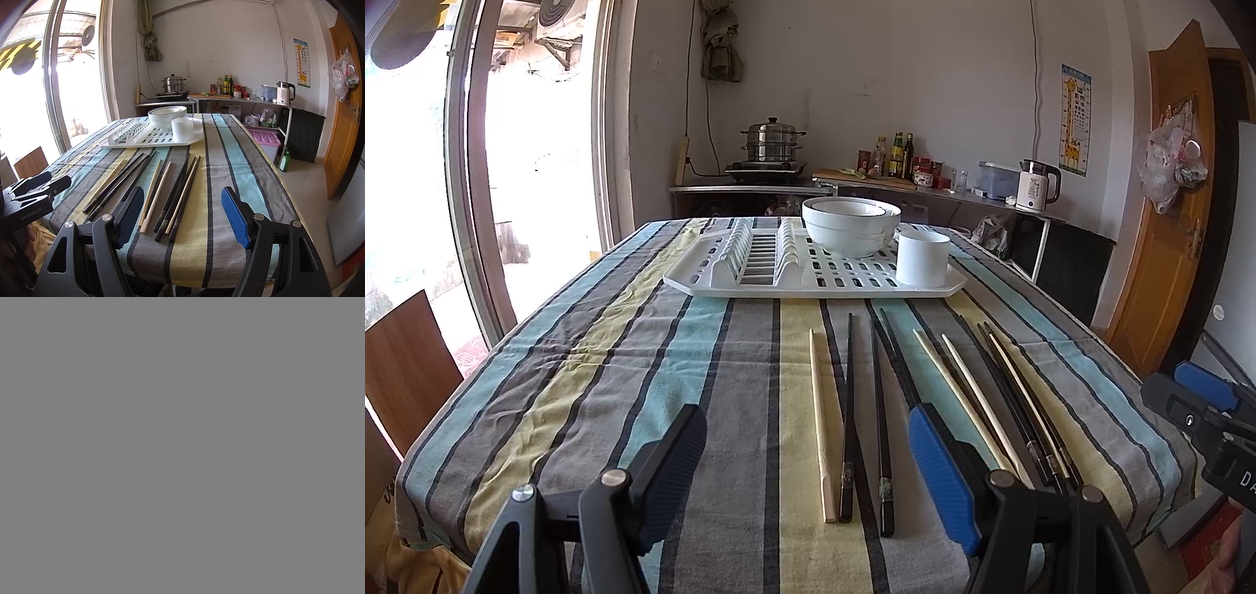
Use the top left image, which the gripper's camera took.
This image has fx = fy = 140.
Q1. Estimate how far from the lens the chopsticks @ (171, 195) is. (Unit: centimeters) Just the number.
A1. 24.5

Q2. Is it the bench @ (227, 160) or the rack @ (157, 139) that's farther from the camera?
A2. rack

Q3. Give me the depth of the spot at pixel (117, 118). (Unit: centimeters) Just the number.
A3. 138.1

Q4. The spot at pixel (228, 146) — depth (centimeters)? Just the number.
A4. 40.4

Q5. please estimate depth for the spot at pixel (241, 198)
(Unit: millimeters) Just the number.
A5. 225

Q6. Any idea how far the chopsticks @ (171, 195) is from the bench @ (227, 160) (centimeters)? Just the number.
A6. 17.3

